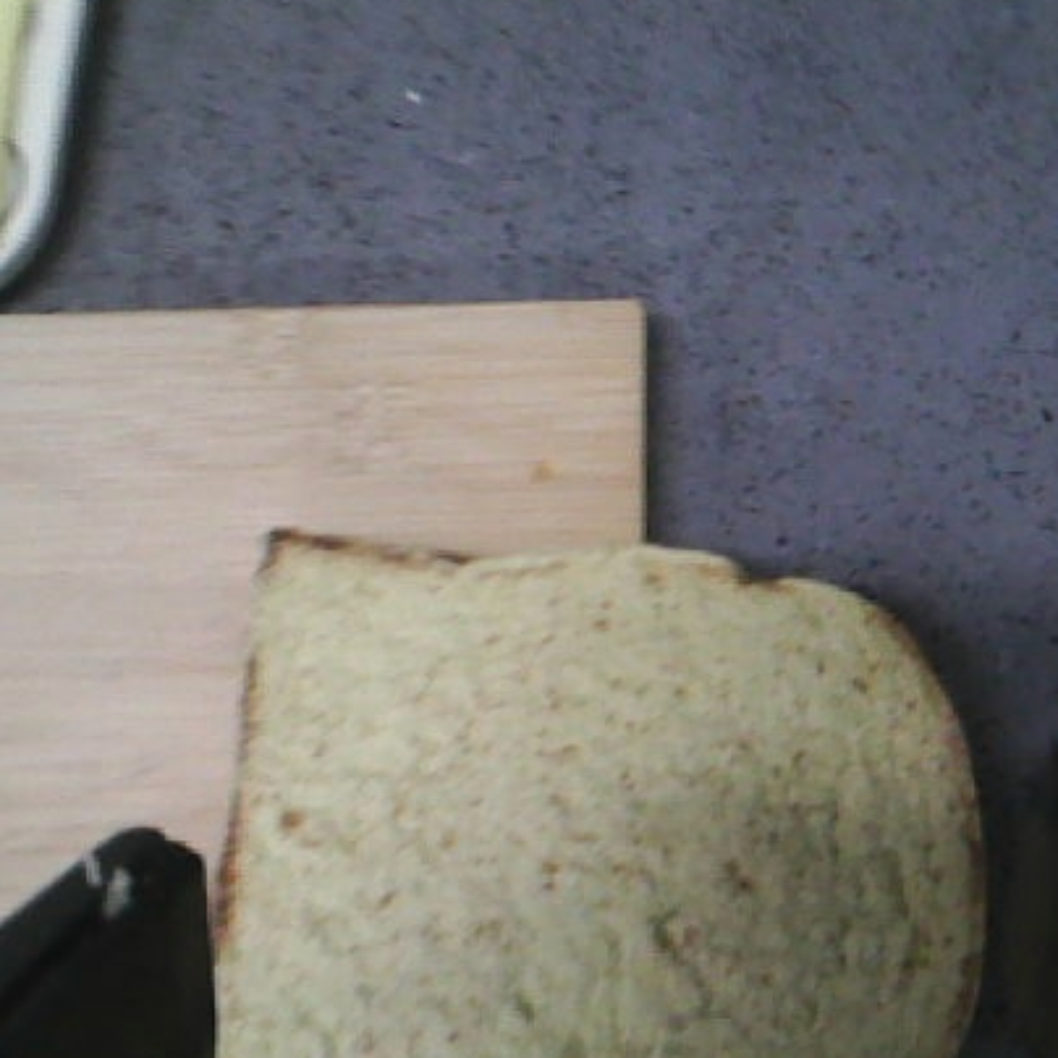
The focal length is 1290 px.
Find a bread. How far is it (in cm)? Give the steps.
Pixel: (603, 883)
Edge pixels: (226, 851), (980, 879)
Apparent span = sqrt((980 - 226)^2 + (879 - 851)^2) = 755 px
Physical span ≈ 14.4 cm
Distance = focal length * physical span / apparent span = 1290 * 14.4 / 755 = 24.6 cm
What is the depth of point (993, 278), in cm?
31.2
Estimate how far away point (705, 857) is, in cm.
24.4
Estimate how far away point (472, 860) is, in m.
0.251
